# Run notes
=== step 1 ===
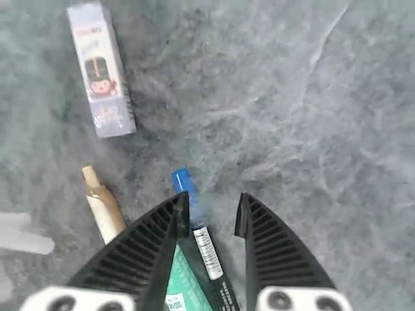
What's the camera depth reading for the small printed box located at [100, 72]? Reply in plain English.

Maybe 14.1 cm.

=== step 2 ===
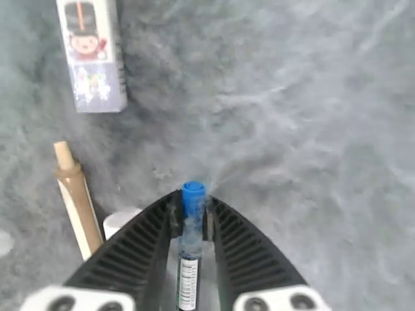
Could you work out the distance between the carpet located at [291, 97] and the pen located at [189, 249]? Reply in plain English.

It's about 7.7 cm.

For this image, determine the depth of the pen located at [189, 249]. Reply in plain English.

12.5 cm from the camera.

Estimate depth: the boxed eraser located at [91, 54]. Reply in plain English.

It's 10.4 cm away.

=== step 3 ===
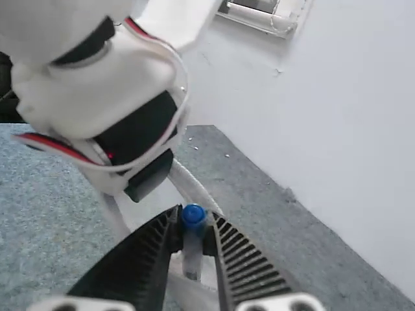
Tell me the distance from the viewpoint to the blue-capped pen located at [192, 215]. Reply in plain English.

12.0 cm, roughly.

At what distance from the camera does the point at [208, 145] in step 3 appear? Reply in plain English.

56.9 cm, roughly.

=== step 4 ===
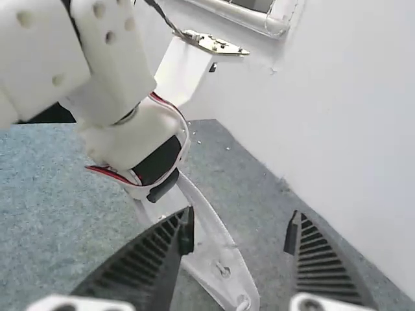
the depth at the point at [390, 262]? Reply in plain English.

The depth is 43.9 cm.

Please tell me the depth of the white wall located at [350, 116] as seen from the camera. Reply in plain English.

Approximately 47.5 cm.

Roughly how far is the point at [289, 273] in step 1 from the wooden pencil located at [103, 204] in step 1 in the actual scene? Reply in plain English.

Somewhere around 10.9 cm.

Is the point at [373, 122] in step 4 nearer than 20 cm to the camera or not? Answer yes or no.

No.

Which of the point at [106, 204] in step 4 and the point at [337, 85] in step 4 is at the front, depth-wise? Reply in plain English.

The point at [106, 204] in step 4 is closer to the camera.

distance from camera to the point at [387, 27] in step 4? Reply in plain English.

I'd estimate 41.9 cm.

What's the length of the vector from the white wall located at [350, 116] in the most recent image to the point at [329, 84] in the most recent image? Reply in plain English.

roughly 6.7 cm

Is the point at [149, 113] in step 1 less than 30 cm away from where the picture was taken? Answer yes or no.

Yes.

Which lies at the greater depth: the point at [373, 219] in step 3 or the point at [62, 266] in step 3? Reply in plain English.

It would be the point at [373, 219] in step 3.

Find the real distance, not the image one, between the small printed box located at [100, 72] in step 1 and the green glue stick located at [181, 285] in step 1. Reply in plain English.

~11.4 cm

